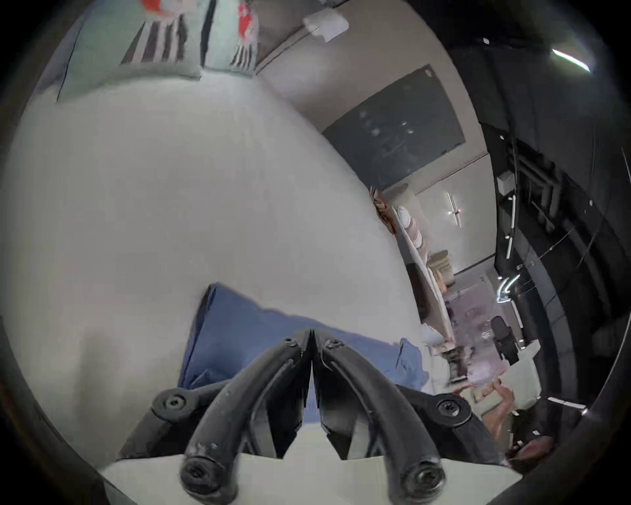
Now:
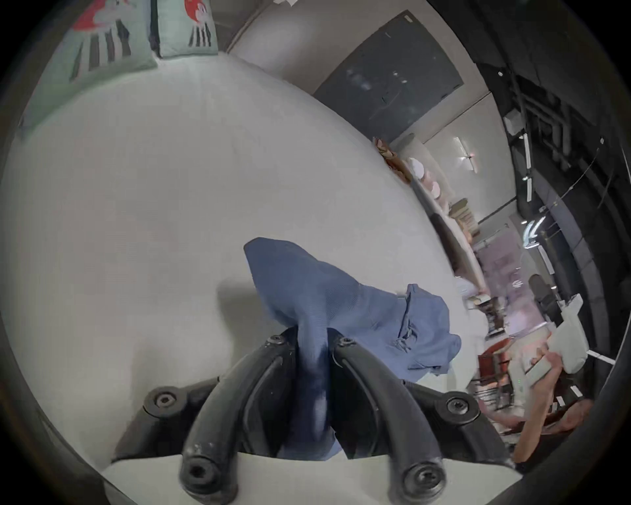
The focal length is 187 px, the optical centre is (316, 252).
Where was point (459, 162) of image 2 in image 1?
[446, 216]
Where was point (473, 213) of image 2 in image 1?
[451, 265]
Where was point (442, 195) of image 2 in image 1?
[424, 245]
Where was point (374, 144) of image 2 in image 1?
[371, 194]
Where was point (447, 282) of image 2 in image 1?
[416, 330]
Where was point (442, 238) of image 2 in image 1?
[417, 287]
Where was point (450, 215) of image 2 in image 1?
[428, 264]
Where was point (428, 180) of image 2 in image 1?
[413, 229]
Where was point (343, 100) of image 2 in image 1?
[351, 140]
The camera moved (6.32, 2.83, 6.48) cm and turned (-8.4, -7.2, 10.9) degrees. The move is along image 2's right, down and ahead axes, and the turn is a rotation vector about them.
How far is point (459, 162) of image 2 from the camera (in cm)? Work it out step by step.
In image 1: (446, 216)
Lens distortion: too large to triangulate
Estimated depth ≈ 272.8 cm
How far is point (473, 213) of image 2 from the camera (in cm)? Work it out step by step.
In image 1: (451, 265)
Lens distortion: too large to triangulate
Estimated depth ≈ 384.0 cm
